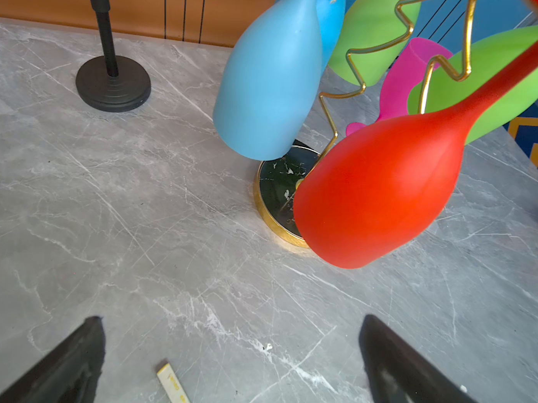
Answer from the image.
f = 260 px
**Question:** How far is it from the fingertips to the pale strip @ x=177, y=392 (millimeters)?
**Answer:** about 212 millimeters

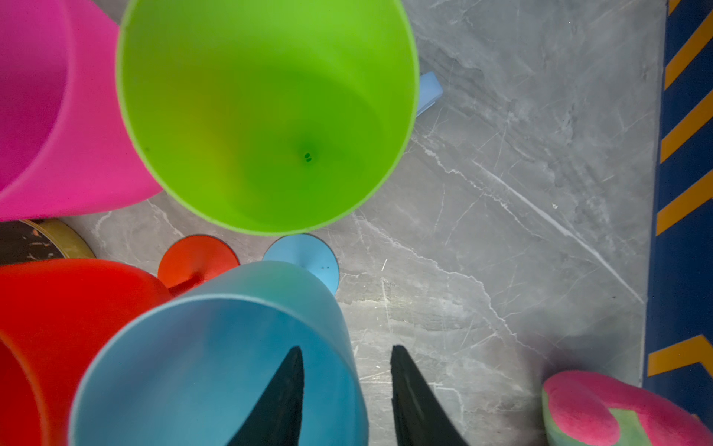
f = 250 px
**Question:** How far is it from the fingertips to the plush toy @ x=601, y=413 (millimeters)?
**Answer:** about 229 millimeters

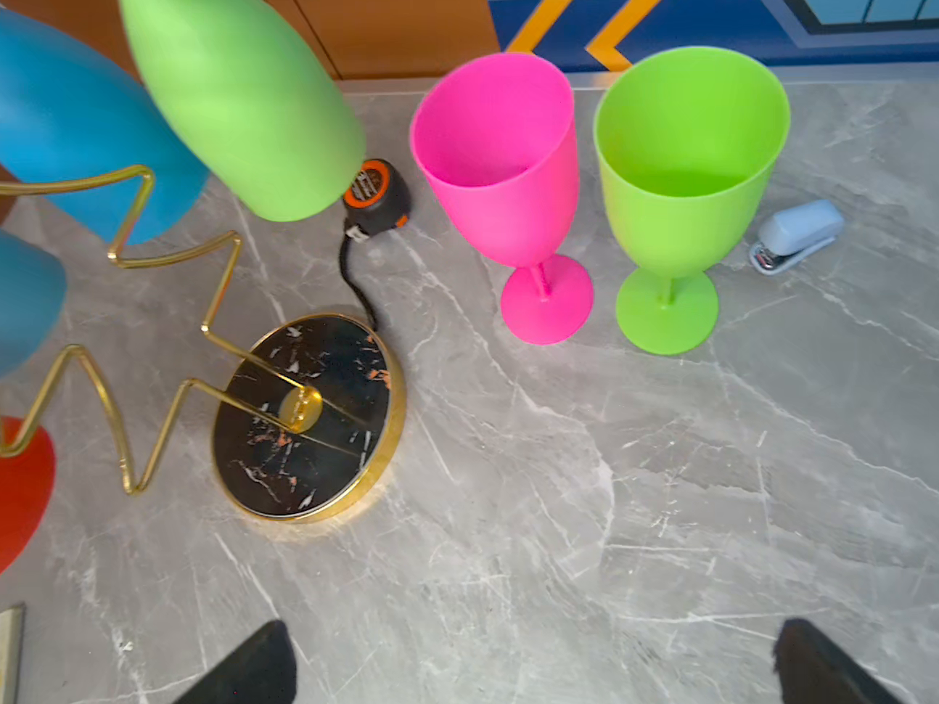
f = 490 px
**Question:** How far is it from the fingertips to the tape measure @ x=376, y=193 (millimeters)?
**Answer:** about 398 millimeters

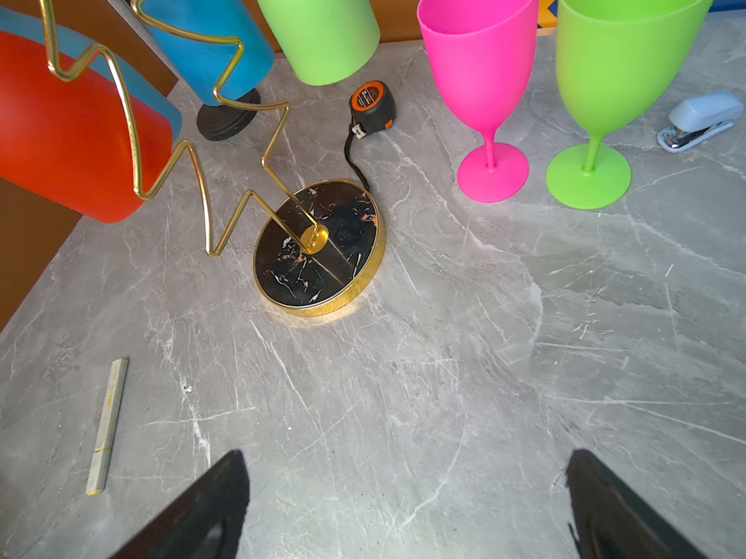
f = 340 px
**Question:** How far is it from the fingertips to the orange-black tape measure (millimeters)?
**Answer:** about 413 millimeters

